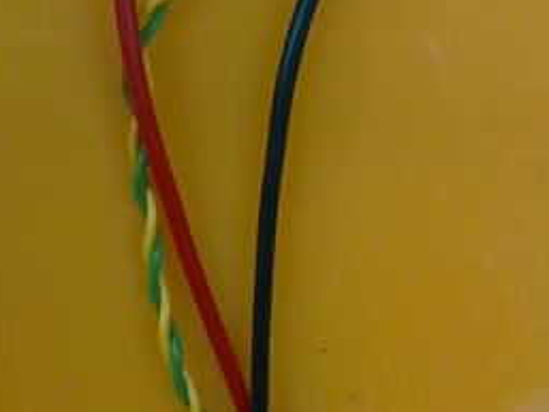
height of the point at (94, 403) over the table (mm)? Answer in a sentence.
The point at (94, 403) is 0 mm above the table.
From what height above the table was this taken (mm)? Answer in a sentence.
The camera is 85 mm above the table.
